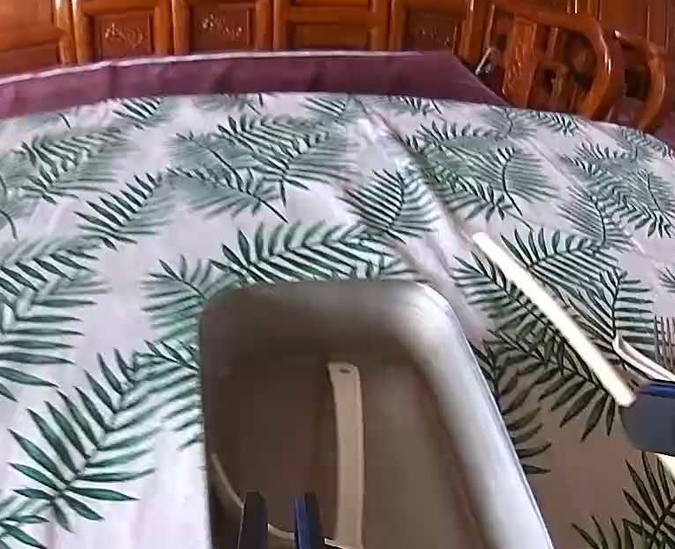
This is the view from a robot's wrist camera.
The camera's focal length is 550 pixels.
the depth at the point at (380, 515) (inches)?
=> That's 8.9 in.
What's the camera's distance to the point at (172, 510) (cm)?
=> It's 21.6 cm away.
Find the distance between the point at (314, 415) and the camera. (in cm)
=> Its depth is about 26.3 cm.
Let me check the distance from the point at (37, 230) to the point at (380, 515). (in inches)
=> They're about 12.7 in apart.
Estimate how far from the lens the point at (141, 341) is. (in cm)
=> About 29.4 cm from the camera.
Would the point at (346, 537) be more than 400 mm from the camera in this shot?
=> no
